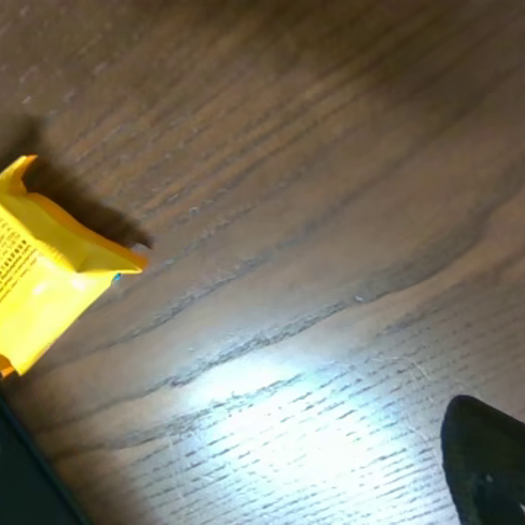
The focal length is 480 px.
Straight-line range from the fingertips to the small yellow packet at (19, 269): 9.3 centimeters.
